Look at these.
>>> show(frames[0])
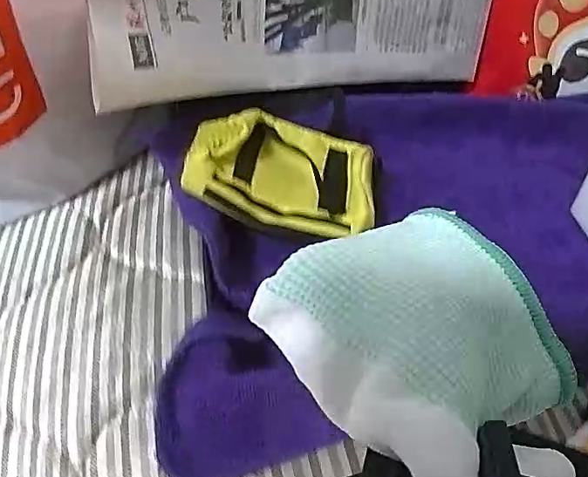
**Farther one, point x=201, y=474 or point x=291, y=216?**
point x=291, y=216

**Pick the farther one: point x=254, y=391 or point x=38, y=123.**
point x=38, y=123

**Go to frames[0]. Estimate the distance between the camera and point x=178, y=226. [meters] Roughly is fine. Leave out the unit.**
0.31

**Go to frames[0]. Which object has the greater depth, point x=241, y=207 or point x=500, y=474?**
point x=241, y=207

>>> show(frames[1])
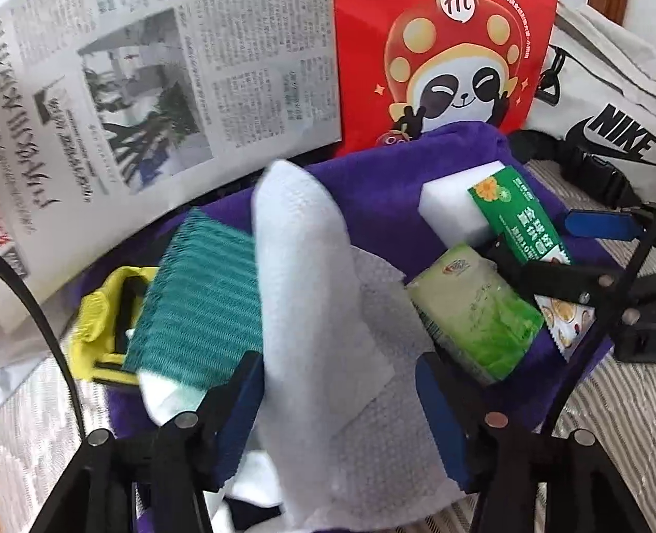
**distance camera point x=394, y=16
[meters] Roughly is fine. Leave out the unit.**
0.16

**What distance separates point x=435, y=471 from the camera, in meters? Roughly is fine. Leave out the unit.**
0.11

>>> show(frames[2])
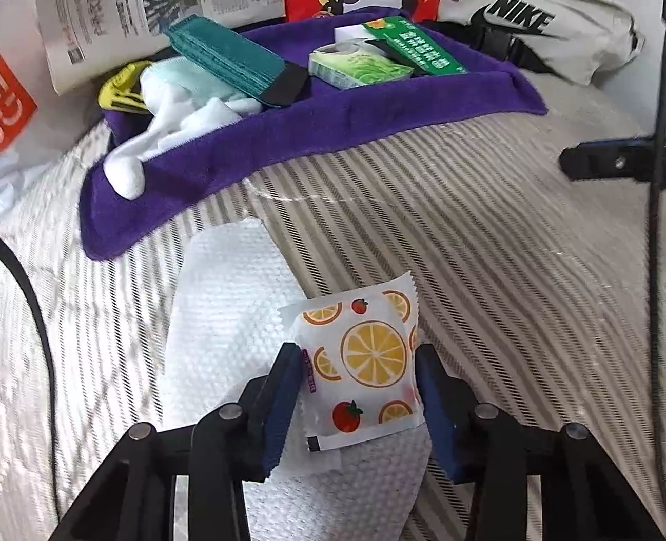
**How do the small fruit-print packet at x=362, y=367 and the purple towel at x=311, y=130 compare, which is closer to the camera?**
small fruit-print packet

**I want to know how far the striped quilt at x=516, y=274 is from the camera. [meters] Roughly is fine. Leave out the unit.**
0.15

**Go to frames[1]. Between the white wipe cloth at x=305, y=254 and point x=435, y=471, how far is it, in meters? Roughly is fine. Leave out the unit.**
0.11

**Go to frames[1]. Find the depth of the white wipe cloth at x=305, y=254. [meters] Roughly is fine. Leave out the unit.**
0.13

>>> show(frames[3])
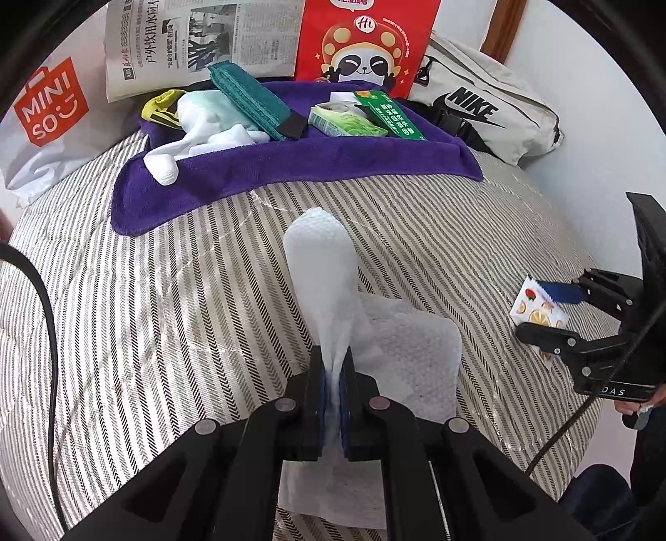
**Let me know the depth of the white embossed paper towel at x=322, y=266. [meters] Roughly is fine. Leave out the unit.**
0.14

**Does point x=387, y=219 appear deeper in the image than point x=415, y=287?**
Yes

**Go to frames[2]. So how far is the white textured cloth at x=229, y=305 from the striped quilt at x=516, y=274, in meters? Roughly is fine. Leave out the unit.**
0.15

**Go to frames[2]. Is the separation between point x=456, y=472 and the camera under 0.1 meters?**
Yes

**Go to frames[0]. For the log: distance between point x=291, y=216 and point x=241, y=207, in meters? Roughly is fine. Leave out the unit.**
0.03

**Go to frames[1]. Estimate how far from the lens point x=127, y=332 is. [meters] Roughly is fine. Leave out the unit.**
0.14

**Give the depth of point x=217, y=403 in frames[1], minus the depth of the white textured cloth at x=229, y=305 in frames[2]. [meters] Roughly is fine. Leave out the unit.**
-0.06

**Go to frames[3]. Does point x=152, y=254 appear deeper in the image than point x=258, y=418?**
Yes

